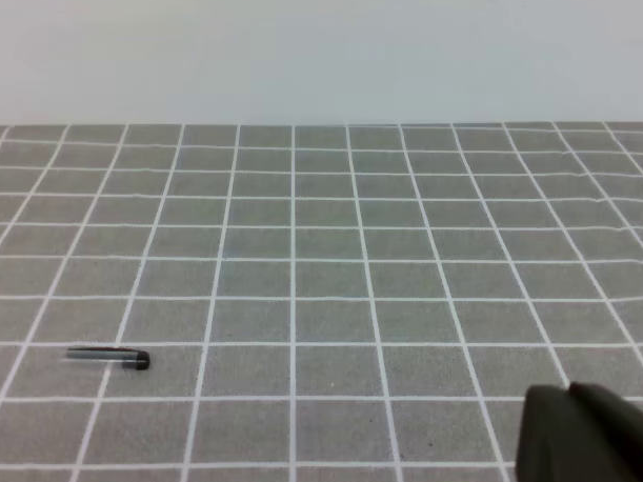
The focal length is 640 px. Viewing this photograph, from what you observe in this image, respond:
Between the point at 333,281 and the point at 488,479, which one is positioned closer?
the point at 488,479

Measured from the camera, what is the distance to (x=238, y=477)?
0.281 meters

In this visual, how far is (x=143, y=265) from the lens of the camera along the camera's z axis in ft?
1.317

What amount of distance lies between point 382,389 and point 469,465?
56 millimetres

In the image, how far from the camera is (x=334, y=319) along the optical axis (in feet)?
1.214

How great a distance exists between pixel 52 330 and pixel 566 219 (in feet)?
1.171

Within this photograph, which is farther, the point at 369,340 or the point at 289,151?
the point at 289,151

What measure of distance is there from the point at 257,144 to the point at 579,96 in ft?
0.970

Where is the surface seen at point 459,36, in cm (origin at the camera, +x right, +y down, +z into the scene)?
(11.5, -17.0, 54.7)

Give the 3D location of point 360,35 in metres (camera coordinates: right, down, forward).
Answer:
(0.032, -0.169, 0.536)

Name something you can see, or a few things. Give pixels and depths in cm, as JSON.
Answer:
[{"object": "pen cap", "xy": [142, 360], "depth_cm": 33.2}]

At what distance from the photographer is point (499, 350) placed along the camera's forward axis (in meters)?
0.357

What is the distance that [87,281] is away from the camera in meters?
0.386

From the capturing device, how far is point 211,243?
16.75 inches

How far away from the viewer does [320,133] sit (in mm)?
571

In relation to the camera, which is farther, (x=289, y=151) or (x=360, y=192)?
(x=289, y=151)

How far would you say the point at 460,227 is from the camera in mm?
459

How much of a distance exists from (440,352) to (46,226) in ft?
0.890
